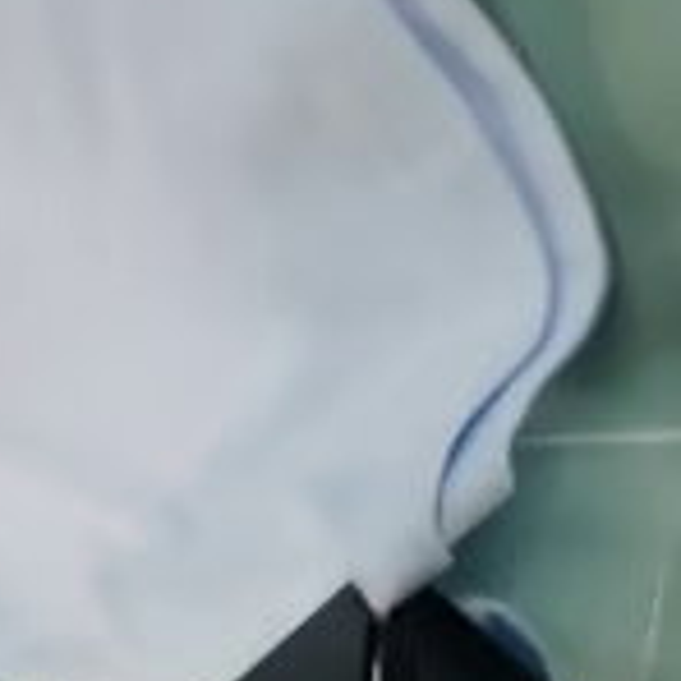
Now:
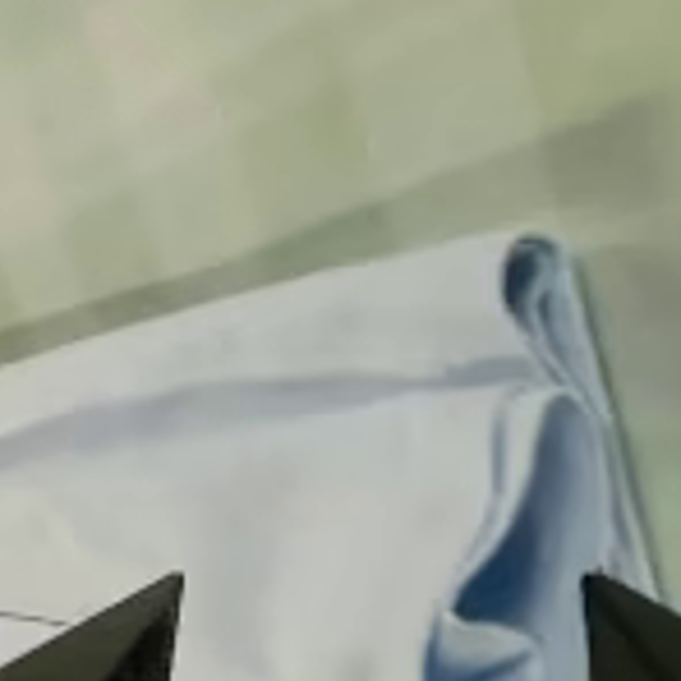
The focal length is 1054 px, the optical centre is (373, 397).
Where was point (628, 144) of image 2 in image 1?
out of view
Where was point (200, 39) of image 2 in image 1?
out of view
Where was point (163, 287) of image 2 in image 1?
out of view
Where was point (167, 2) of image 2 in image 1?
out of view
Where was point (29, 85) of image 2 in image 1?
out of view
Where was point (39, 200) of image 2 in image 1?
out of view
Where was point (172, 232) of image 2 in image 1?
out of view
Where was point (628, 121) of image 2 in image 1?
out of view
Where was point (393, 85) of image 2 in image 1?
out of view
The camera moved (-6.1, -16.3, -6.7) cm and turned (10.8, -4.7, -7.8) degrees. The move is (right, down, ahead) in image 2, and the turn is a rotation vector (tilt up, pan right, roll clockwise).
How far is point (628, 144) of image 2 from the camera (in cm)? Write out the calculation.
Match in image 1: out of view, so can't triangulate
Depth ≈ 17.7 cm
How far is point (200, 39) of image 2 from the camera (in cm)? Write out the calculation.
Match in image 1: out of view, so can't triangulate
Depth ≈ 23.6 cm
